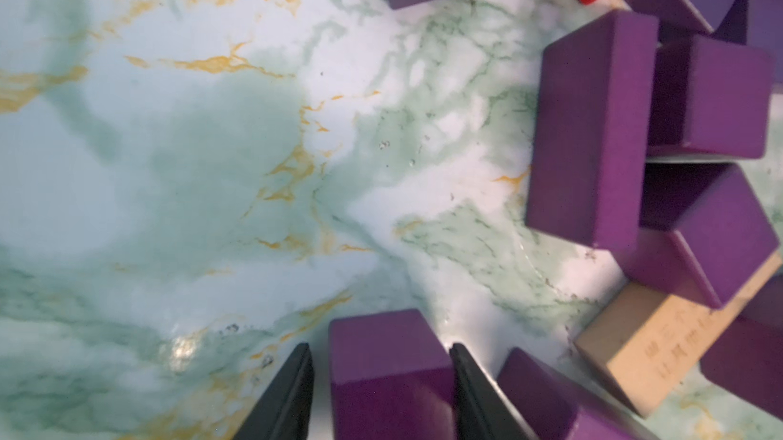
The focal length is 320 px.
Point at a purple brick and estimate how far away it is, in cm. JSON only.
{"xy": [391, 368], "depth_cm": 7.7}
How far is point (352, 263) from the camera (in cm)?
10.3
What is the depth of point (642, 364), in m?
0.107
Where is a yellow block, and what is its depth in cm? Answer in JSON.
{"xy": [652, 335], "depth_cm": 10.7}
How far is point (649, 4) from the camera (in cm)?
11.3
